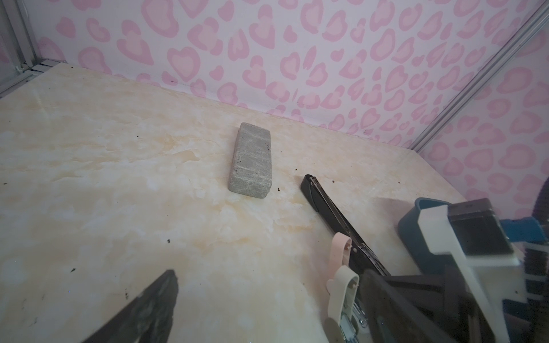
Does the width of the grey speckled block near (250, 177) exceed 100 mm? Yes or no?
no

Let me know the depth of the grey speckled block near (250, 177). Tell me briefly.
Its depth is about 297 mm.

